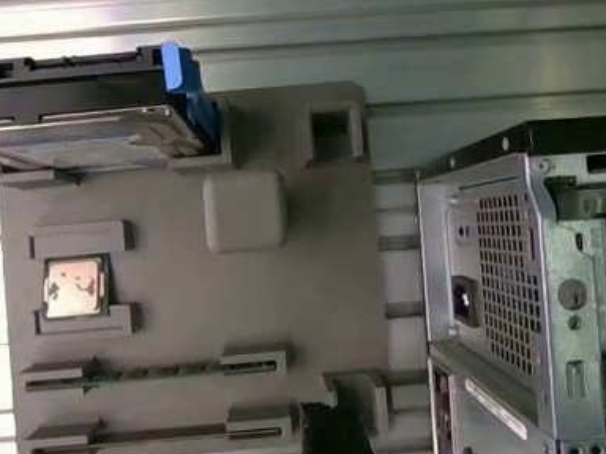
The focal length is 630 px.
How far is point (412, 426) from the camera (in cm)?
36.6
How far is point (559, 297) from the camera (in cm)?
19.8
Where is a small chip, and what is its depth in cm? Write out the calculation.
Position in the image: (74, 281)
Opposite edges: (44, 287), (104, 287)
Apparent size = 104 - 44 = 60 px
Real size ~ 3.4 cm
Depth = focal length * real size / apparent size = 630 * 3.4 / 60 = 35.7 cm
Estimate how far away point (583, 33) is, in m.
0.378
